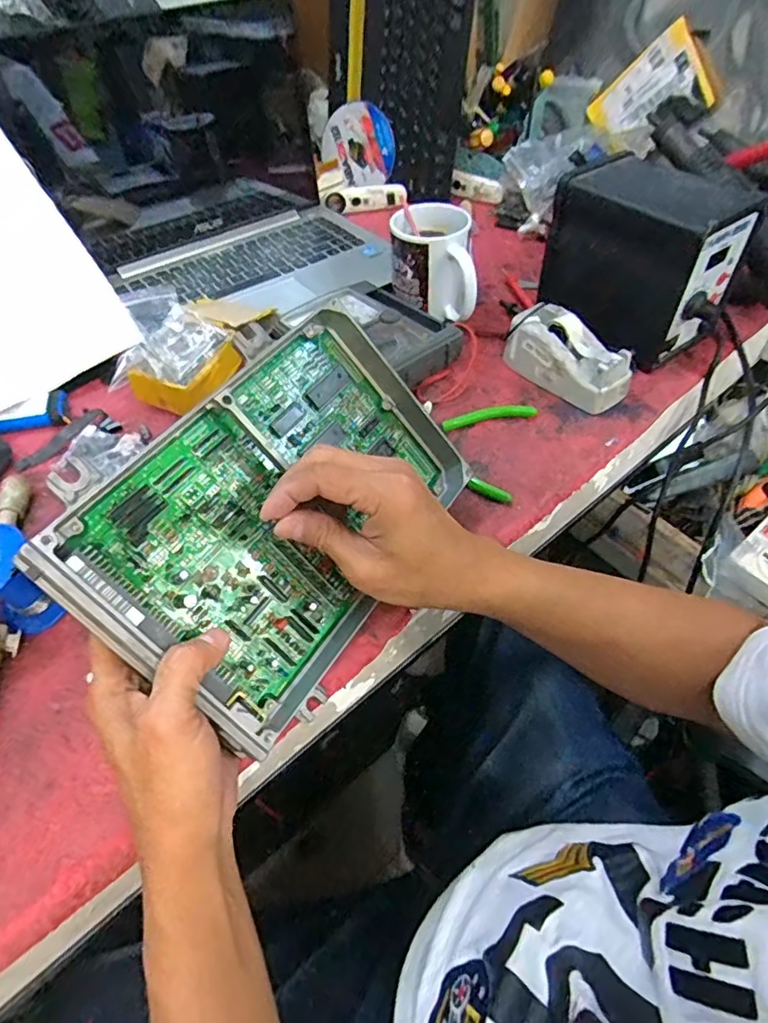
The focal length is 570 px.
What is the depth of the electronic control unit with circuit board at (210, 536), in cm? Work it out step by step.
Edges: (387, 362), (128, 665)
Actual size ≈ 24.4 cm
Size in pixels = √((387 - 128)² + (665 - 362)²) = 399 px
Depth = focal length × actual size / size in pixels = 570 × 24.4 / 399 = 34.9 cm
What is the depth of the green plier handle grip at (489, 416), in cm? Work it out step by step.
Edges: (440, 426), (536, 408)
Actual size ≈ 8.7 cm
Size in pixels = √((536 - 440)² + (426 - 408)²) = 98 px
Depth = focal length × actual size / size in pixels = 570 × 8.7 / 98 = 50.6 cm
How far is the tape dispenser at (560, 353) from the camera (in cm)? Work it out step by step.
Edges: (510, 324), (627, 393)
Actual size ≈ 12.8 cm
Size in pixels = √((627 - 510)² + (393 - 324)²) = 136 px
Depth = focal length × actual size / size in pixels = 570 × 12.8 / 136 = 53.6 cm
